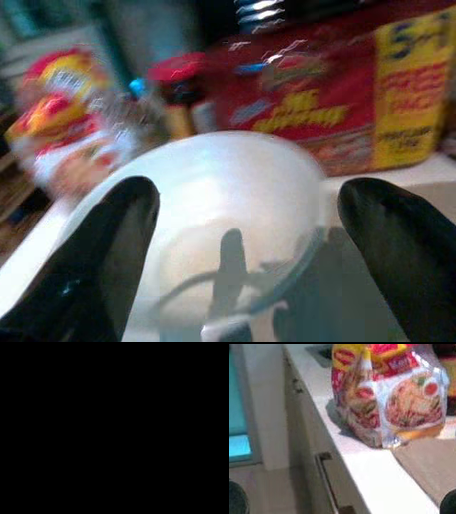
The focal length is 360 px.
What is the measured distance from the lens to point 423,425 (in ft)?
1.267

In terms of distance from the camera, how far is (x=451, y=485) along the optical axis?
0.299 meters

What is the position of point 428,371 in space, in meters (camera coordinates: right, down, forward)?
(0.089, -0.060, 0.391)

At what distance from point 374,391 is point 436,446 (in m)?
0.084

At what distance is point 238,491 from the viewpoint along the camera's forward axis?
0.305 ft

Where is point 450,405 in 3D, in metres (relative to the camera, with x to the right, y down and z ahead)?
(0.132, -0.028, 0.459)

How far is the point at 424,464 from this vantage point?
13.31 inches

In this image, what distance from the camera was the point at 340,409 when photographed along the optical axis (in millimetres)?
431

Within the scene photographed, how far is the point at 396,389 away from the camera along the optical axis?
37.1 cm

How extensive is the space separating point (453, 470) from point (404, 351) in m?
0.127

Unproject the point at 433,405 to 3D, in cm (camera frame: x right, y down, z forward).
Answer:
(9.4, -2.4, 38.9)

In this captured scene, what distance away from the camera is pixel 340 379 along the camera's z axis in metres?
0.443

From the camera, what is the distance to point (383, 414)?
14.50 inches

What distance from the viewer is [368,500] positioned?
29.2 centimetres
